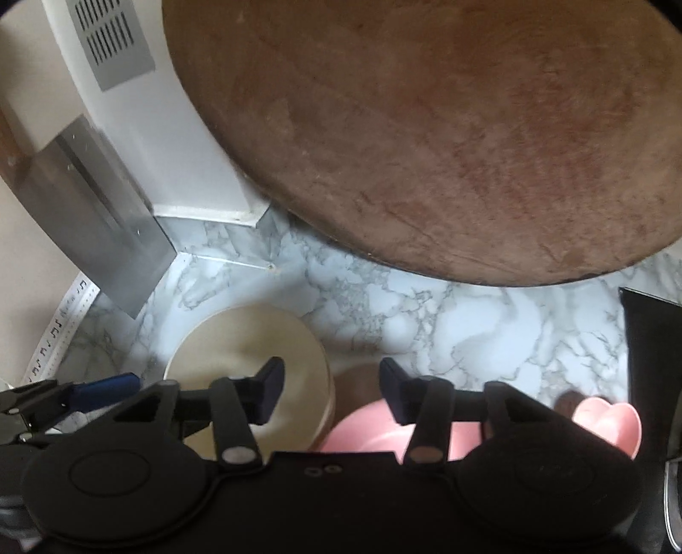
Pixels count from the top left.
Q: Give the pixel coordinates of the round pink bowl.
A: (371, 431)
Q: Looking at this photo, would you say the spot at pixel (206, 503) is nearer to the camera than the marble-patterned tabletop seen at (426, 315)?
A: yep
Q: The spot at pixel (119, 354) — depth? In metres, please. Just the number.
A: 0.265
Q: What's the camera's distance to the spot at pixel (538, 178)? In metres, please. Just the number.
A: 0.151
Q: At which pixel can you see the large round wooden chopping board, and how far away, in metres?
A: (426, 127), 0.146 metres
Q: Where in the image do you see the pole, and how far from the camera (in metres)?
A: not in the image
